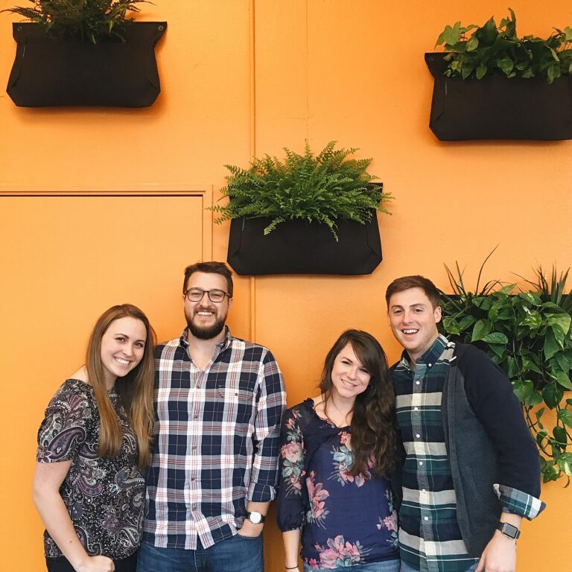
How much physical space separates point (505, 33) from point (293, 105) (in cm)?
104

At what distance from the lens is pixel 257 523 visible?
78.6 inches

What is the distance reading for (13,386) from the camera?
8.27 ft

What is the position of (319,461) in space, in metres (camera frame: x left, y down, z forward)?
(-0.12, 0.65, 1.91)

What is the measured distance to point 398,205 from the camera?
261cm

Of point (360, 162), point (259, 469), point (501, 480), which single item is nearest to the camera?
point (501, 480)

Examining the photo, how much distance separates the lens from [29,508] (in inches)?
97.0

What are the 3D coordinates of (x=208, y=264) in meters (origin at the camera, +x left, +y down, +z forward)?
(0.33, -0.09, 2.19)

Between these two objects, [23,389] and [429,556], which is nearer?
[429,556]

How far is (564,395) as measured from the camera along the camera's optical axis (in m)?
2.48

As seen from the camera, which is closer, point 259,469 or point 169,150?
point 259,469

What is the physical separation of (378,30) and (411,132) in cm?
56

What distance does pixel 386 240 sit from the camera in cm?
260

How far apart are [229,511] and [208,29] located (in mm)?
2301

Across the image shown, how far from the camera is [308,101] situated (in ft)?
8.67

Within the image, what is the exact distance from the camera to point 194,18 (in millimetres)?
2670

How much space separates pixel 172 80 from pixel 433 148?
4.53 ft

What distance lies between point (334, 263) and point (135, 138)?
1.20 m

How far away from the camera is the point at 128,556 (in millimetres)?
1870

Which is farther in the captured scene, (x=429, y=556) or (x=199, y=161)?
(x=199, y=161)

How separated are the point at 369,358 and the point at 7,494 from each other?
187 cm

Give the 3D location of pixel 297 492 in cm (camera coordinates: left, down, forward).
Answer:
(-4, 77, 193)

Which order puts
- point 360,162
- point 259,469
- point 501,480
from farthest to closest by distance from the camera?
1. point 360,162
2. point 259,469
3. point 501,480
